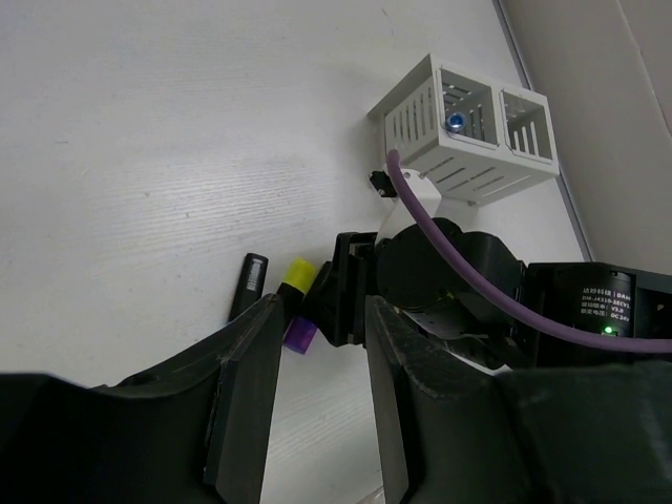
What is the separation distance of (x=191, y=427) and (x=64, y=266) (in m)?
0.363

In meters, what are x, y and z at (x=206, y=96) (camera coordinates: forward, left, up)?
(0.440, 0.143, 0.174)

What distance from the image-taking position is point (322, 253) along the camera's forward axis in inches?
18.48

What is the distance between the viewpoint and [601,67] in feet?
2.198

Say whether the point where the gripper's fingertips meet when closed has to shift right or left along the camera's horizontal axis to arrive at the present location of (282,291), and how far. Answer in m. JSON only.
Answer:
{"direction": "left", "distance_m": 0.052}

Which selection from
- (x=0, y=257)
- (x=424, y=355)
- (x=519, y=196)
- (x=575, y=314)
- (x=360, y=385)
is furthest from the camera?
(x=519, y=196)

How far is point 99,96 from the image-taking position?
390 mm

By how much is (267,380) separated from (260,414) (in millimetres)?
12

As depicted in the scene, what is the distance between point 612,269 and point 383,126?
1.164 feet

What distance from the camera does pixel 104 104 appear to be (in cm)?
39.1

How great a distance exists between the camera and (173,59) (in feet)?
1.415

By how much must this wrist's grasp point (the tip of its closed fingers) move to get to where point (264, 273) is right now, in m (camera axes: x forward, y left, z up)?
(0.271, 0.071, 0.000)

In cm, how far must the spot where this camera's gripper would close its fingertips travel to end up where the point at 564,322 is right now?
16.4

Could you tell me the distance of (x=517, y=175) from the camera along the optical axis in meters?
0.489

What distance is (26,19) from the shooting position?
375 mm

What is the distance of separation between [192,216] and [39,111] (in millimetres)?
159

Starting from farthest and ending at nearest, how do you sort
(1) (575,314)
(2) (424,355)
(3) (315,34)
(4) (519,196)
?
(4) (519,196) > (3) (315,34) > (1) (575,314) > (2) (424,355)

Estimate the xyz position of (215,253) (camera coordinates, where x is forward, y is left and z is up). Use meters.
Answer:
(0.414, 0.124, 0.004)

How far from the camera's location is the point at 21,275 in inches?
13.25

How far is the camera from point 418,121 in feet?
1.465

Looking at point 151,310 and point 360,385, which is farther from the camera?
point 360,385

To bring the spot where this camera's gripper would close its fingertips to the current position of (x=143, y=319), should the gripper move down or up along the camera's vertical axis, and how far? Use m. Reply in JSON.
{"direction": "down", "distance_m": 0.040}

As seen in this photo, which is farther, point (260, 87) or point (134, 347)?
point (260, 87)

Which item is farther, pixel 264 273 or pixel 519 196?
pixel 519 196

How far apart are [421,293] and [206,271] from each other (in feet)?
0.819

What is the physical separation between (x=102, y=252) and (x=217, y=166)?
0.462ft

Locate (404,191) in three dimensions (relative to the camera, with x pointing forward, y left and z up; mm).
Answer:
(239, -38, 39)
